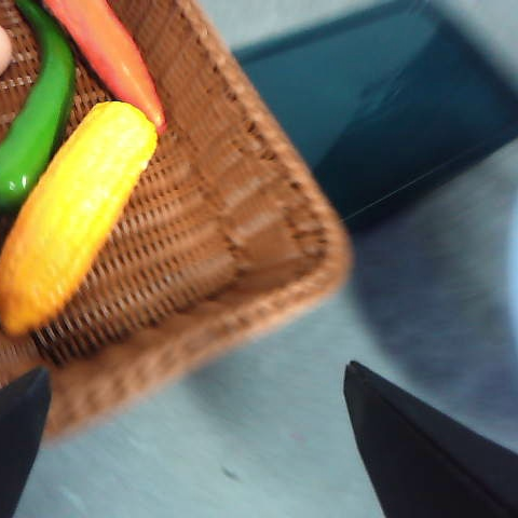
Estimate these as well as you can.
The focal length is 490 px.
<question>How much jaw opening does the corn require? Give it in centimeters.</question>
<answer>4.5</answer>
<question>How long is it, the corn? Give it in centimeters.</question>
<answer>13.7</answer>
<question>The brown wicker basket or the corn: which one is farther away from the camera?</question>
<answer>brown wicker basket</answer>
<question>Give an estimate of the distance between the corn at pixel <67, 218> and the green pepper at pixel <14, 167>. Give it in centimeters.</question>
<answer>4.9</answer>
